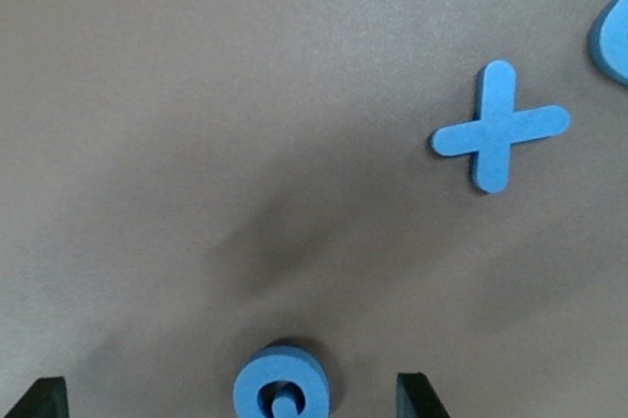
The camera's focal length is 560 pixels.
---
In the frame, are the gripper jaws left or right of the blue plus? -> left
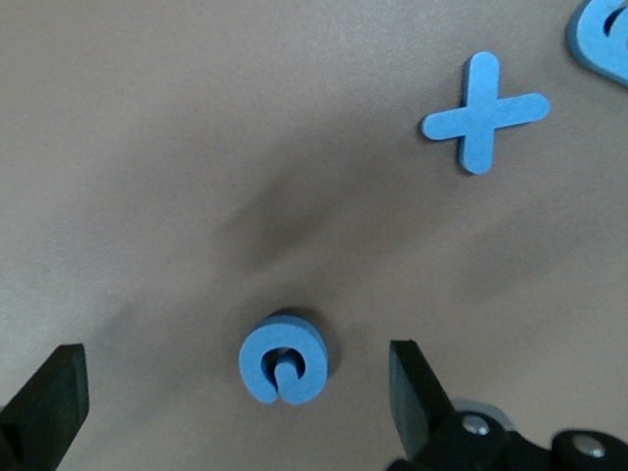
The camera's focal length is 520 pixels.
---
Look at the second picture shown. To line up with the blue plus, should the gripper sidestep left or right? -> right
